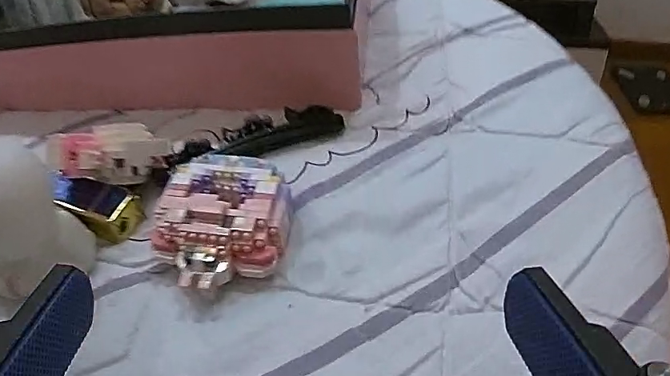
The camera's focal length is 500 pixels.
Measuring distance in pixels from the image's bottom edge, which of the black hair clip or the pink brick model is farther?
the black hair clip

From which side should air be blown at the gold-edged case seen at (x=102, y=209) to move it away from the photo's middle, left or right?
right

Reading the image line by line, starting at the top like a page of text, which of the pink brick model or the black hair clip comes earlier?
the black hair clip

